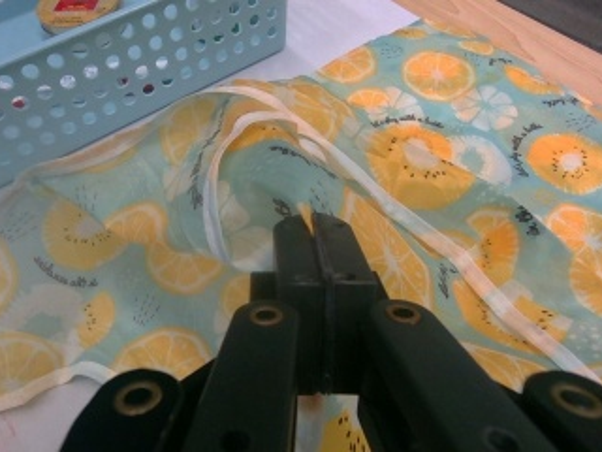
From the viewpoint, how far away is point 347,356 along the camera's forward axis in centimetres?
8.2

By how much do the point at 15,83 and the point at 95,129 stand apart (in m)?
0.06

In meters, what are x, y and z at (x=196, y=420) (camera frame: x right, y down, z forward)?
(-0.013, 0.024, 0.049)

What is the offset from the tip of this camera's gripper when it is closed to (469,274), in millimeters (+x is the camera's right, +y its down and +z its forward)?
(88, 19, 110)

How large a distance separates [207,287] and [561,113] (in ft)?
0.85

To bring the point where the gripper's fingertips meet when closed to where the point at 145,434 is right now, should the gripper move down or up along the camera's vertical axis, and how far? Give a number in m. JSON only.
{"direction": "down", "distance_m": 0.020}

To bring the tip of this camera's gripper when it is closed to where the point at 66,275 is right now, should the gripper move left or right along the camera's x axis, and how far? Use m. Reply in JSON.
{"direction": "left", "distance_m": 0.137}

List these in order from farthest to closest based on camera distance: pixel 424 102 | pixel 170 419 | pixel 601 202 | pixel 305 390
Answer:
pixel 424 102 → pixel 601 202 → pixel 305 390 → pixel 170 419

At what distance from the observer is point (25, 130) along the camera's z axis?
24.1 centimetres

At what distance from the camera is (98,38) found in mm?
227

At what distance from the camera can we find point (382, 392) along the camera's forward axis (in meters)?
0.07

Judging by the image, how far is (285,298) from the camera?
0.08m

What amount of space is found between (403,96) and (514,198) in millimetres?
103

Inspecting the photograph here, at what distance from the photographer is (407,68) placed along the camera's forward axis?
0.31 m

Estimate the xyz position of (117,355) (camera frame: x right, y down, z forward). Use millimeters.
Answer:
(-95, 67, 204)

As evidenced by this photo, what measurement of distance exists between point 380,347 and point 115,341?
183 millimetres

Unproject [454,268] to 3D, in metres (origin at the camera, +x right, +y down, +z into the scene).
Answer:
(0.081, 0.023, 0.224)

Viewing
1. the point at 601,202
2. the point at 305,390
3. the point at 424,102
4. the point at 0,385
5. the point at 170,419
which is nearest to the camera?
the point at 170,419

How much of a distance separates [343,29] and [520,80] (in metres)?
0.14

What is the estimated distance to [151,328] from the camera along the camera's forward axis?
212 mm

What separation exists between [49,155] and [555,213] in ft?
1.05

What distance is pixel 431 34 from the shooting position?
0.33m

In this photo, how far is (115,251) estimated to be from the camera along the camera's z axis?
23.5 cm

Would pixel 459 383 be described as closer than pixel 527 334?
Yes

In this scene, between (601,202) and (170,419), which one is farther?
(601,202)

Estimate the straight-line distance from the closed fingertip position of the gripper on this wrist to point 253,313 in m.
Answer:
0.04

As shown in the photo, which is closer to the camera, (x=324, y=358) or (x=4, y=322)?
(x=324, y=358)
